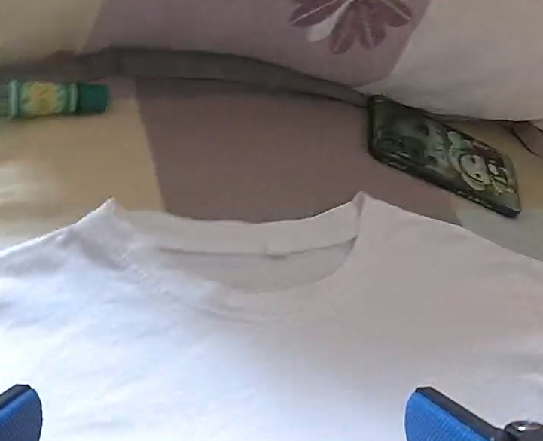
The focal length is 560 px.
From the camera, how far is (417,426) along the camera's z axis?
0.132 meters

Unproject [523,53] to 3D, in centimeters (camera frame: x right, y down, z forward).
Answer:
(23.5, -15.6, 47.0)

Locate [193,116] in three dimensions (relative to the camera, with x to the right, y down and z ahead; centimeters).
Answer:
(-5.8, -7.9, 41.4)

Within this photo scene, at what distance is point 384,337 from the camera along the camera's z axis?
34.6 cm

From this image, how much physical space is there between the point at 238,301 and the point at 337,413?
0.088 metres

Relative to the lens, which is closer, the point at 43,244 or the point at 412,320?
the point at 43,244

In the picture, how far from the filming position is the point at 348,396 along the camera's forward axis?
0.313 meters

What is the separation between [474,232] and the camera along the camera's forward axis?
44.3 centimetres

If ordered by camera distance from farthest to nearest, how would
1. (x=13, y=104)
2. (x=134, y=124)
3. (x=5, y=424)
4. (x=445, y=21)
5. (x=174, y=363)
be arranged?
1. (x=445, y=21)
2. (x=134, y=124)
3. (x=13, y=104)
4. (x=174, y=363)
5. (x=5, y=424)

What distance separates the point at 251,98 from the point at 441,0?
18.0cm

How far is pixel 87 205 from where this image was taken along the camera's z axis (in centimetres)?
33.7

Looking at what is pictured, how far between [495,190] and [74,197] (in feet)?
1.181

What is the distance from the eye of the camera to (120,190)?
1.152 feet

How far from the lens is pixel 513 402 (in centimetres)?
34.7

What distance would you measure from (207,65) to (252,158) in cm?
8.9

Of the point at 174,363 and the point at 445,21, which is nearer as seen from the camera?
the point at 174,363

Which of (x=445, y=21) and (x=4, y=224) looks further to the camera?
(x=445, y=21)

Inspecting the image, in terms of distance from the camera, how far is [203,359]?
30.0 centimetres

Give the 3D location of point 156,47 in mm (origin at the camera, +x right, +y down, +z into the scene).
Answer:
(-85, -132, 405)

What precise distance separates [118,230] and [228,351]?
0.097m

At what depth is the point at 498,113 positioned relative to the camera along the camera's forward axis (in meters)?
0.514

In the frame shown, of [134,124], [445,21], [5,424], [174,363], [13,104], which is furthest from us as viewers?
[445,21]

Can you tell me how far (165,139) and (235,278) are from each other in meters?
0.119
